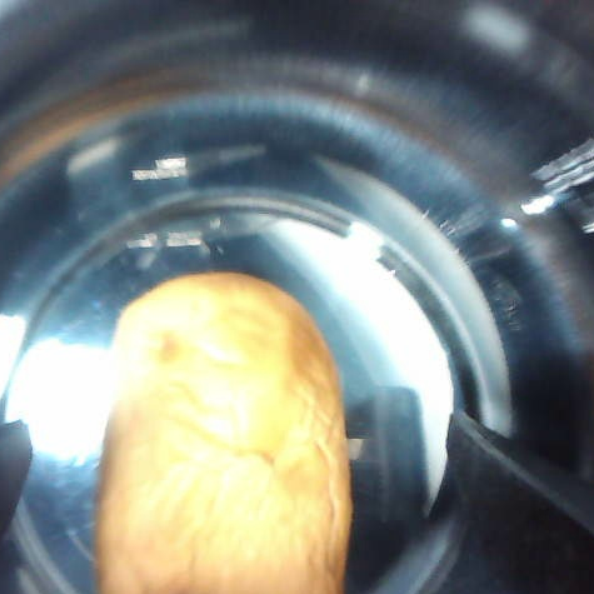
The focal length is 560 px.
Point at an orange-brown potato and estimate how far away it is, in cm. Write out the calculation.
Position in the image: (224, 497)
Opposite edges: (108, 436), (344, 436)
Apparent size = 344 - 108 = 236 px
Actual size: about 4.4 cm
Depth = focal length * actual size / apparent size = 560 * 4.4 / 236 = 10.4 cm
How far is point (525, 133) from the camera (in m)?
0.116
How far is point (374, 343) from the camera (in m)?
0.172
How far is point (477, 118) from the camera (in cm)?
12.1
